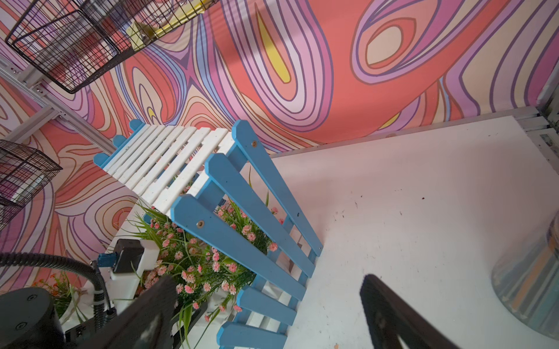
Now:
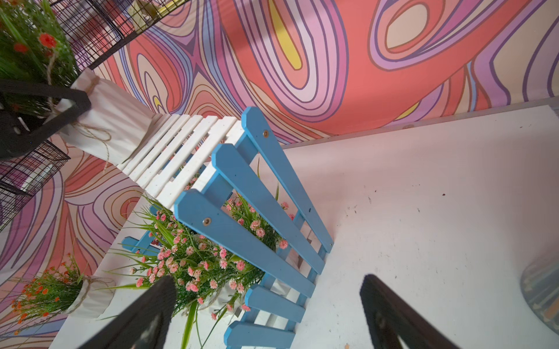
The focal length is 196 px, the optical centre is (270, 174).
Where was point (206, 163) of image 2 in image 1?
[199, 172]
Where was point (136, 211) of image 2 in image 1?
[130, 220]
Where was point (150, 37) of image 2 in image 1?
[145, 51]
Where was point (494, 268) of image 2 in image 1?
[468, 265]
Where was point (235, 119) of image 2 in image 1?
[226, 131]
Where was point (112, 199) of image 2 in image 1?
[104, 209]
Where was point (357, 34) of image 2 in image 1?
[340, 51]
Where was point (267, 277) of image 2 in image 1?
[259, 279]
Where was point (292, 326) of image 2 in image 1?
[284, 329]
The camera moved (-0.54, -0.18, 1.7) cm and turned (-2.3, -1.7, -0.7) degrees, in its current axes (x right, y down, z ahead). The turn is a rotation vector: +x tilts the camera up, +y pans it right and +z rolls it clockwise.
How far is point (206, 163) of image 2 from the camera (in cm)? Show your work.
Match in image 1: (199, 172)
Lens distortion: small
Corrected for the turn = (199, 172) rotated by (2.3, 1.7, 0.7) degrees = (206, 163)
Shift in x = 206 - 206 = 0 px, too small to triangulate
Estimated depth ~ 21.0 cm
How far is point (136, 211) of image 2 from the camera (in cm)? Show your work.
Match in image 1: (130, 220)
Lens distortion: small
Corrected for the turn = (130, 220) rotated by (2.3, 1.7, 0.7) degrees = (139, 209)
Shift in x = 139 - 136 = 3 px, too small to triangulate
Estimated depth ~ 75.3 cm
